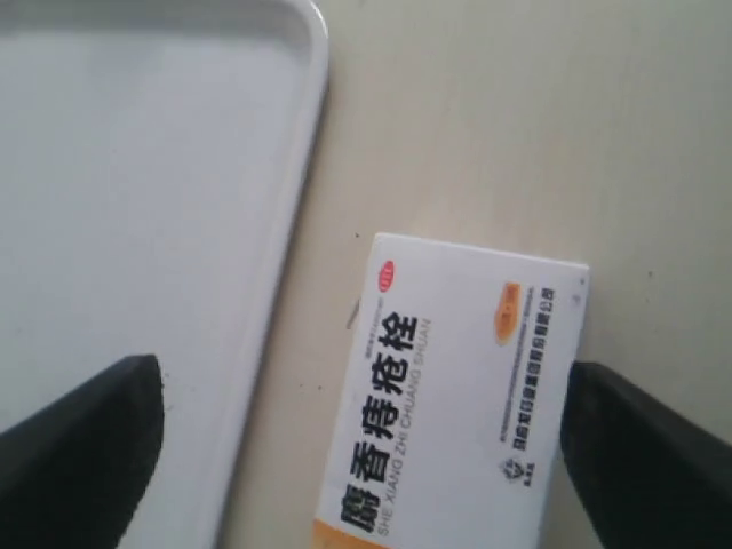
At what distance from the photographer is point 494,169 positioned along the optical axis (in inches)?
7.19

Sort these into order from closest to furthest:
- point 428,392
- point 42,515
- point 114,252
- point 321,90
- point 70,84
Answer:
point 42,515
point 428,392
point 321,90
point 114,252
point 70,84

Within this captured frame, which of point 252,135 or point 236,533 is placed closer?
point 236,533

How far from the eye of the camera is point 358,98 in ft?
0.665

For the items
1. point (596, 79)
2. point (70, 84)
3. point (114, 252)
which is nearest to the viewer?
point (596, 79)

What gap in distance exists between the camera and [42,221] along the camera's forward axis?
242 millimetres

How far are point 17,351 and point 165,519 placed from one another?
0.317ft

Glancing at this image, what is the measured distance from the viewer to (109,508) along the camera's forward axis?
9.8 cm

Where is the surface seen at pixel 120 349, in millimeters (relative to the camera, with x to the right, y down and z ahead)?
(-94, 39, 219)

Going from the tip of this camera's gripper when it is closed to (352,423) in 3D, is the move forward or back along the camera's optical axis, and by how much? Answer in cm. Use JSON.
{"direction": "forward", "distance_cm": 3.1}

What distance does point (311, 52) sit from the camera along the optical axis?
0.210 meters

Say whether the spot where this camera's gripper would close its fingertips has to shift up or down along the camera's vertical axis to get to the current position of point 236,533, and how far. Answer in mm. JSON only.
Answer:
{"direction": "down", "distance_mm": 65}

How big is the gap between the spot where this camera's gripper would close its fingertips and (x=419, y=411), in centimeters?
3.1

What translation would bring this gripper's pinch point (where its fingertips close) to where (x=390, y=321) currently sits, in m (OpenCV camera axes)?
(0.006, -0.012, 0.033)

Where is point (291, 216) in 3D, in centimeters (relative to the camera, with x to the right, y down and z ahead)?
(-2.6, -1.2, 20.1)

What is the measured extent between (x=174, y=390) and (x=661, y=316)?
164mm

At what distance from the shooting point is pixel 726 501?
2.79 inches

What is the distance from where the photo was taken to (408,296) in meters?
0.152

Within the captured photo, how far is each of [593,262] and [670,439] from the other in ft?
0.293

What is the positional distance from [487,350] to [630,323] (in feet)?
0.162

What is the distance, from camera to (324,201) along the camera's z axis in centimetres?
20.1

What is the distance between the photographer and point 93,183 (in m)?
0.237

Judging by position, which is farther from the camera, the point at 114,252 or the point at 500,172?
the point at 114,252

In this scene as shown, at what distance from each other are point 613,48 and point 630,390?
0.118m

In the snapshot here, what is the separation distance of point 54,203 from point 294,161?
0.114 metres

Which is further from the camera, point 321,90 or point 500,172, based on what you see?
point 321,90

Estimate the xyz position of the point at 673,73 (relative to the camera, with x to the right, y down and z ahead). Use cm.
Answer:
(9.2, -5.2, 16.9)
